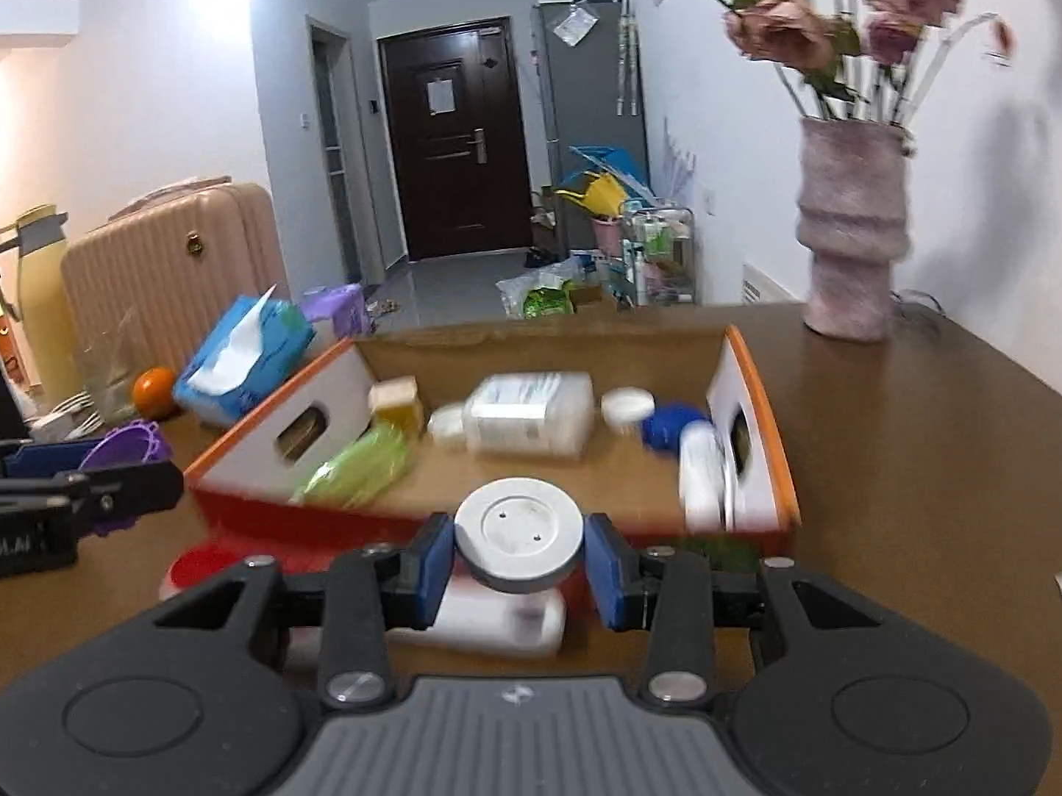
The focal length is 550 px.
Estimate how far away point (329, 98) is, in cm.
341.7
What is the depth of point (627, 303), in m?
2.252
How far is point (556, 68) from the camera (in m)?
2.609
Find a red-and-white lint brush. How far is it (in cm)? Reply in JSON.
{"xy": [496, 617], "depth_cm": 23.8}
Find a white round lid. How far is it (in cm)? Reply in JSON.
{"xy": [520, 536], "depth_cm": 14.1}
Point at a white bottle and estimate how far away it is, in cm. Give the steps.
Pixel: (529, 415)
Opposite edges: (462, 415), (595, 415)
Span in pixels = 595 - 462 = 133 px
Actual span: about 9.5 cm
Distance = focal length * actual span / span in pixels = 550 * 9.5 / 133 = 39.3 cm
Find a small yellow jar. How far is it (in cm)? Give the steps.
Pixel: (397, 404)
Opposite edges: (374, 417), (421, 404)
Span in pixels = sqrt((421 - 374)^2 + (417 - 404)^2) = 49 px
Actual span: about 4.0 cm
Distance = focal length * actual span / span in pixels = 550 * 4.0 / 49 = 44.9 cm
